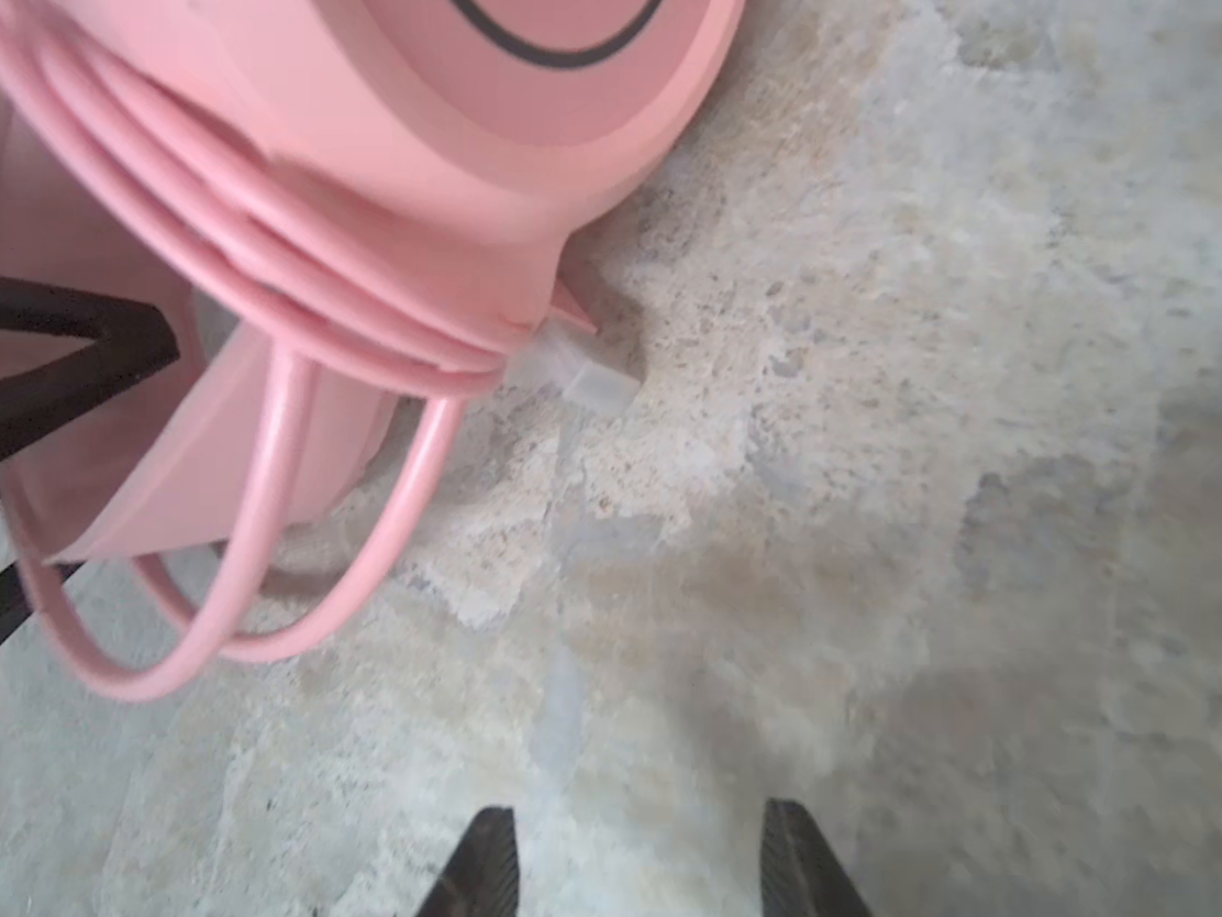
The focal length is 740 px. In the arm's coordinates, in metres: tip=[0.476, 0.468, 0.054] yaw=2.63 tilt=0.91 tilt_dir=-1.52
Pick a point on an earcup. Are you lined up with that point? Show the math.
Earcup: pixel (418, 1)
Where the gripper would land if lowered vertically: (715, 813)
Gap right in the image ~ 0.004 m
Gap up in the image ~ 0.085 m
Image right, in the arm's axes = (cos(yaw), sin(yaw)) = (cos(2.63), sin(2.63)) = (-0.872, 0.490)
Image up, in the arm's axes = (-sin(yaw), cos(yaw)) = (-0.490, -0.872)
Move = gap right * image right + gap up * image up = 0.004 * (-0.872, 0.490) + 0.085 * (-0.490, -0.872) = (-0.045, -0.072) m
Target = tip + move = (0.476, 0.468) + (-0.045, -0.072) = (0.431, 0.396) m
Length of the move = sqrt((-0.045)**2 + (-0.072)**2) = 0.085 m
Lined up (within 0.02 m)? 0.085 >= 0.02, so no
